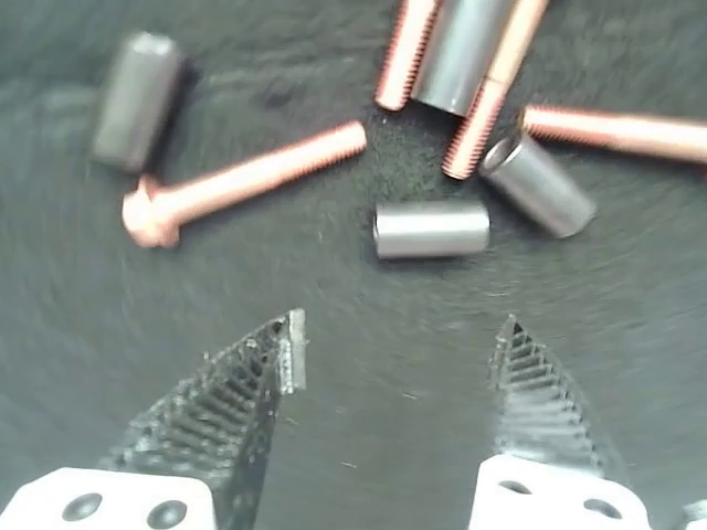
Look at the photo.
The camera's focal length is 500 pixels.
camera range gap the surface at [141, 62] over the surface at [540, 507]	2.6 inches
distance camera to the surface at [493, 496]	2.8 inches
the surface at [471, 251] depth	6.4 inches
